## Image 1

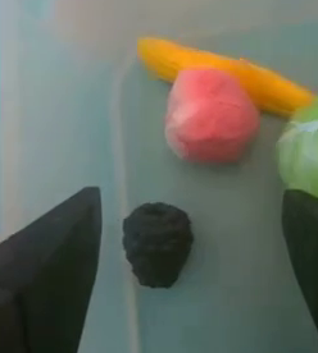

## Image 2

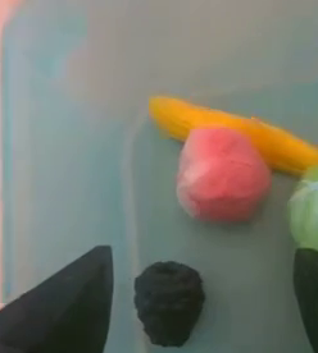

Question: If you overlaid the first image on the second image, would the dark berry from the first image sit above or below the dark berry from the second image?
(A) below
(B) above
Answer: B

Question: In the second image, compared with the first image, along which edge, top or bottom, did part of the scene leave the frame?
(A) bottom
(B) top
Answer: A

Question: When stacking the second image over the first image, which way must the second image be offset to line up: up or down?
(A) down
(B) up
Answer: B

